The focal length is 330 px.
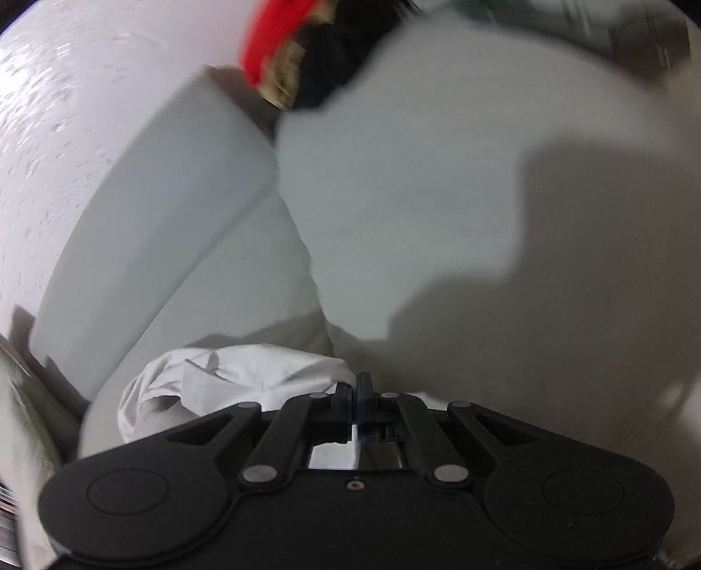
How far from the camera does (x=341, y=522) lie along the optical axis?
4.5 centimetres

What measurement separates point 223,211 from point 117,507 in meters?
0.484

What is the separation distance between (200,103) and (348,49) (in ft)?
0.877

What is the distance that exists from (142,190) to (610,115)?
581mm

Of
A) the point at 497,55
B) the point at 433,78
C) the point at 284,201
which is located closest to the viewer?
the point at 497,55

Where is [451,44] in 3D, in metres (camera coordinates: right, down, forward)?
(0.066, -0.188, 0.175)

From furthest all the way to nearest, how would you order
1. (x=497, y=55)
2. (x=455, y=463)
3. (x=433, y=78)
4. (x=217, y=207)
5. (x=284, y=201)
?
(x=217, y=207) → (x=284, y=201) → (x=433, y=78) → (x=497, y=55) → (x=455, y=463)

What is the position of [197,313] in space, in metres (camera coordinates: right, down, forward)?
(-0.195, 0.011, 0.359)

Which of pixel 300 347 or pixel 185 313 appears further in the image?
pixel 185 313

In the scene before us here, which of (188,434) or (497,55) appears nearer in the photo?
(188,434)

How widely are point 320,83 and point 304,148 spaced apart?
83 millimetres

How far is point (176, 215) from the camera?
17.73 inches

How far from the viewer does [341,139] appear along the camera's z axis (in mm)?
241

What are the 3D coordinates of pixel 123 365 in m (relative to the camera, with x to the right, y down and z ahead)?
(-0.430, 0.111, 0.474)

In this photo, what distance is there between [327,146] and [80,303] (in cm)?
61.1

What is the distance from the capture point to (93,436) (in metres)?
0.447

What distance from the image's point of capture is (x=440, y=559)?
36mm

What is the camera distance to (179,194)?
43.7 cm

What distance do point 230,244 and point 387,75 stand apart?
291mm

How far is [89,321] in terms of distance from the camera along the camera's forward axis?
1.674 ft

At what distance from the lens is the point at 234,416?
80 mm

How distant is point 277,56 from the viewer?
29.1 cm

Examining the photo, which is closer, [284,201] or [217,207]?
[284,201]
